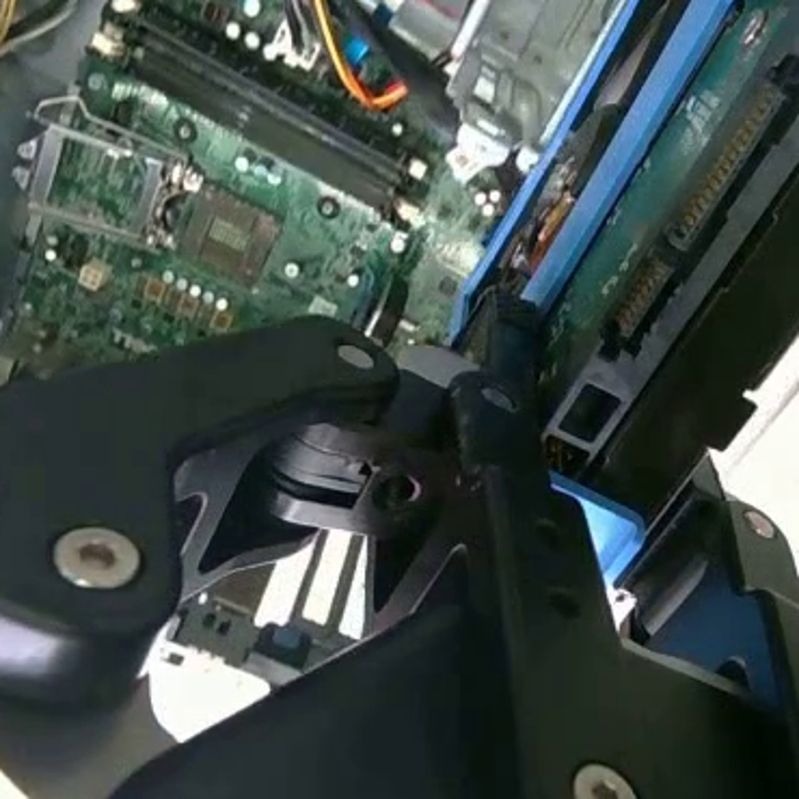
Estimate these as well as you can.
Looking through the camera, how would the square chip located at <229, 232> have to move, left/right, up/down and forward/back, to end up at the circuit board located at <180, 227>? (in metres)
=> Left 0.025 meters; up 0.002 meters; back 0.001 meters
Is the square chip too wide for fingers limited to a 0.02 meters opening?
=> Yep
